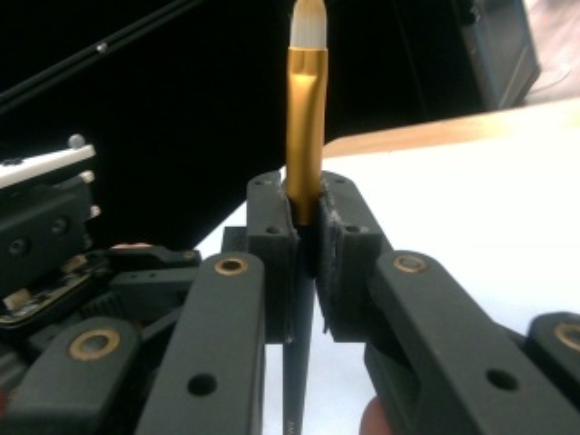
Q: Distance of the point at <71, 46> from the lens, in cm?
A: around 100.5 cm
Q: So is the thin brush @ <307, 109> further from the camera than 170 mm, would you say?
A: nope
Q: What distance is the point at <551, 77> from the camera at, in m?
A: around 1.917 m
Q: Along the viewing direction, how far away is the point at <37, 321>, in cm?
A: around 14.8 cm
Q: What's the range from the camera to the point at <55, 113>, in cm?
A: around 97.9 cm
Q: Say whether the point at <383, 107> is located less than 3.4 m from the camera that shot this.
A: yep
